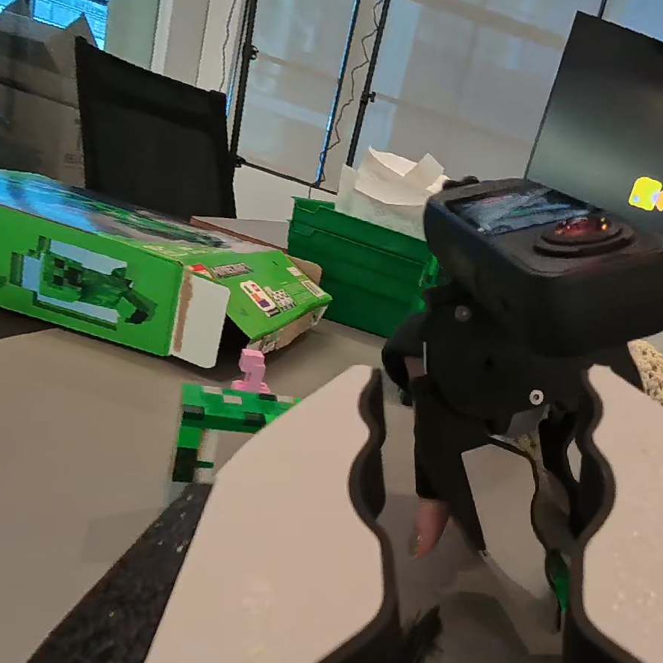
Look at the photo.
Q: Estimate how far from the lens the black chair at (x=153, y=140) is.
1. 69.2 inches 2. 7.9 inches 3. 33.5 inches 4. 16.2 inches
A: 1. 69.2 inches
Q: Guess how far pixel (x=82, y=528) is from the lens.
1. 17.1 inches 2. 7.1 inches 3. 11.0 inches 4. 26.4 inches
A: 3. 11.0 inches
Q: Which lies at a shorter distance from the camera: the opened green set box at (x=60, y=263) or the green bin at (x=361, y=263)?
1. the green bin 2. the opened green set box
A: 2. the opened green set box
